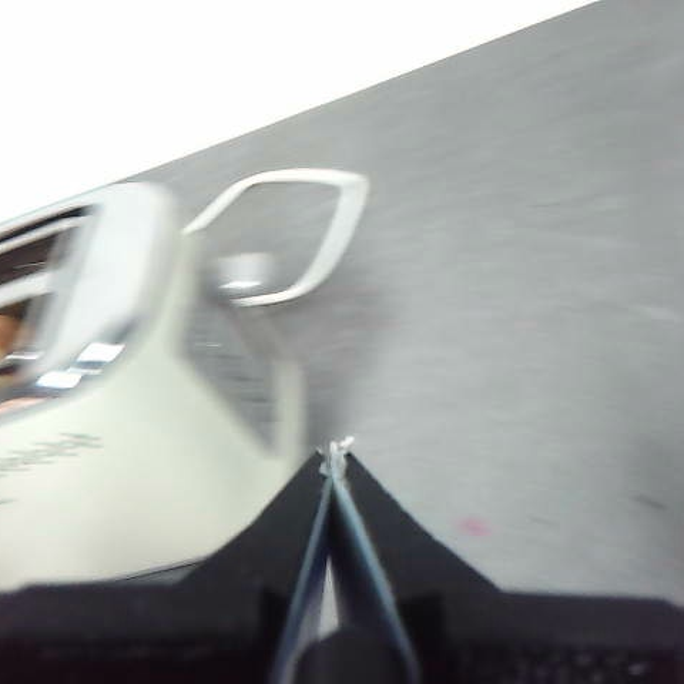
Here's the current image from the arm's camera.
the toaster located at 49,472 in-plane gripper correction:
left: 13.5 cm, down: 9.2 cm
the toaster located at 49,472 depth (from camera):
29.6 cm
